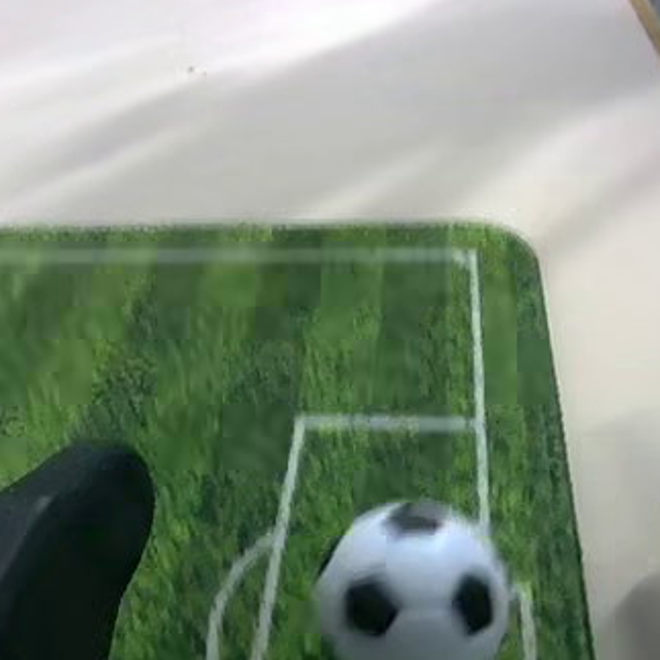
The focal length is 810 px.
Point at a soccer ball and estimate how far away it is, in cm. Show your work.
Pixel: (415, 599)
Edges: (317, 600), (509, 600)
Size in the image = 509 - 317 = 192 px
True size ≈ 2.1 cm
Depth = focal length × true size / size in the image = 810 × 2.1 / 192 = 8.9 cm
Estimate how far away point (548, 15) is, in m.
0.266
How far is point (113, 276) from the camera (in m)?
0.170
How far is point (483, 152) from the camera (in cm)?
19.8
